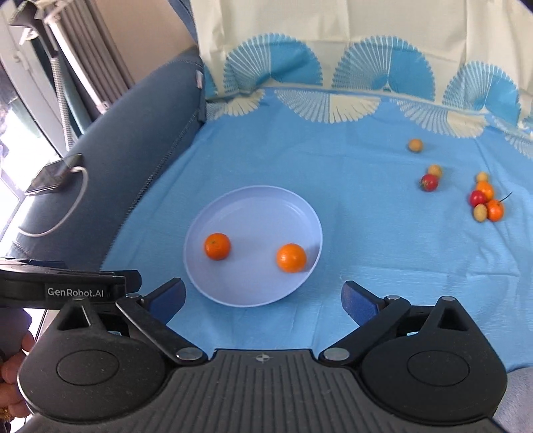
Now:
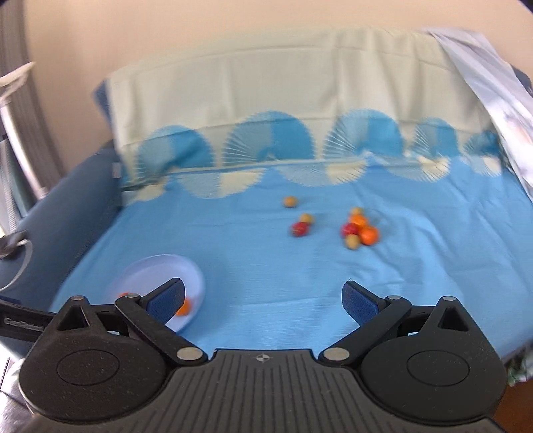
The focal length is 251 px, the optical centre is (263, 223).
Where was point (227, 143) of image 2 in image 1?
[339, 62]
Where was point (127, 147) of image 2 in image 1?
[213, 54]
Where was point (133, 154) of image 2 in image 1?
[220, 62]
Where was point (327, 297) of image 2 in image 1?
[456, 275]
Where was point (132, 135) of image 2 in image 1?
[219, 41]
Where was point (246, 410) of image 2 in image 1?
on the gripper
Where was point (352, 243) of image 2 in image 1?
[480, 216]
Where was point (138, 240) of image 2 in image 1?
[227, 163]
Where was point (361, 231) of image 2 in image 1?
[489, 203]
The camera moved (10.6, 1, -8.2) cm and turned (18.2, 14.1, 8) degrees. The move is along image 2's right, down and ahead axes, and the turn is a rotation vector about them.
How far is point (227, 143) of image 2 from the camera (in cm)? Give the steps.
In image 1: (339, 62)
Lens distortion: too large to triangulate
Depth ≈ 69.1 cm
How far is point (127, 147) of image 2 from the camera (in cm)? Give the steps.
In image 1: (213, 54)
Lens distortion: too large to triangulate
Depth ≈ 66.3 cm
